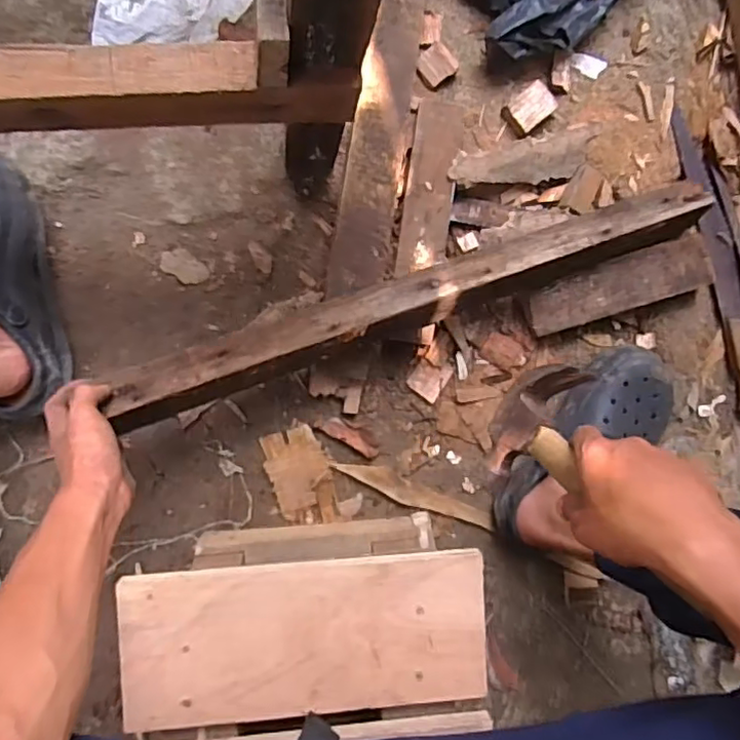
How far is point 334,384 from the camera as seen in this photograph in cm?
71.9

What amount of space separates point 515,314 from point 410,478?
0.239 m

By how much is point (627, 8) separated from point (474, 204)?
32.6 cm

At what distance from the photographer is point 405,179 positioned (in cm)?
72.1

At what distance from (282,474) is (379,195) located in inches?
13.33

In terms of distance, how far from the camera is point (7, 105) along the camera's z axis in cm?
43.6

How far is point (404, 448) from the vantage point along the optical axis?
0.757 metres

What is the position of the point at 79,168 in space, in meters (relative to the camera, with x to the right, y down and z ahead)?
(-0.323, -0.225, 0.688)

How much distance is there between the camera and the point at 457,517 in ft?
2.488

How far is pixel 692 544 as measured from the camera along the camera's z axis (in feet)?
1.093

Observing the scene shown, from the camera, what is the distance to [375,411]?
0.750 metres

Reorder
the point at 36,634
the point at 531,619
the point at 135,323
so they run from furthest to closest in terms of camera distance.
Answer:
the point at 531,619 → the point at 135,323 → the point at 36,634

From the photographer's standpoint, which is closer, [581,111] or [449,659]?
[449,659]

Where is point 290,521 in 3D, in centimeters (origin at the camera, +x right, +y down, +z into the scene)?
(-9.2, 17.6, 74.0)

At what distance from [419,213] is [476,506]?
35.2 cm

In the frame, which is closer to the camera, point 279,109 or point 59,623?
point 59,623

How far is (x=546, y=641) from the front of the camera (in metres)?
0.782

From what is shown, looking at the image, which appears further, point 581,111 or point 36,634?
point 581,111

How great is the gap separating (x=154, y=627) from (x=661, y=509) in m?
0.369

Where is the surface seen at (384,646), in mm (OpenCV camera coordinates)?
(11, 214, 498)

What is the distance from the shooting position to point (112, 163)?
2.269ft

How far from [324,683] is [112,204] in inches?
21.20

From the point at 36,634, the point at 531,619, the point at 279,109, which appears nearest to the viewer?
the point at 36,634
